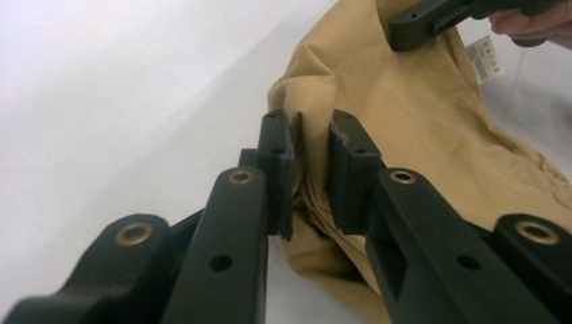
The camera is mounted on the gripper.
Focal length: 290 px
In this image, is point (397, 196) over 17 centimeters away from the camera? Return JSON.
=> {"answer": false}
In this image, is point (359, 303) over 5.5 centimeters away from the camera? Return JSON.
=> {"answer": true}
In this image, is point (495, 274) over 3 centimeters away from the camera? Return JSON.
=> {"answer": true}
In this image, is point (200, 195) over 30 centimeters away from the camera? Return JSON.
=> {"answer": false}
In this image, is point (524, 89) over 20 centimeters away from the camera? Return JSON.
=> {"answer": true}
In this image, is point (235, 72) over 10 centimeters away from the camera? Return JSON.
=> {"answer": true}
